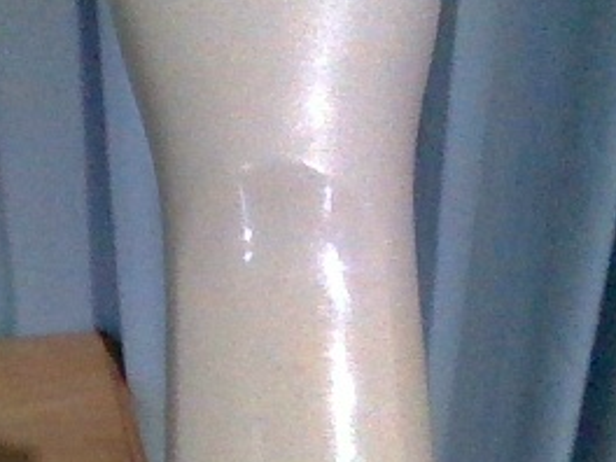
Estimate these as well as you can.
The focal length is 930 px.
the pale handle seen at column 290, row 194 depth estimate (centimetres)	8.0
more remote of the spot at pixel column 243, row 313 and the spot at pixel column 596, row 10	spot at pixel column 596, row 10
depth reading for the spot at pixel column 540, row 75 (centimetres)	70.2
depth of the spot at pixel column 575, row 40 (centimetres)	69.0
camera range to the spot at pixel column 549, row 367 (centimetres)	77.8
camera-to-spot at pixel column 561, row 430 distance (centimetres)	78.8
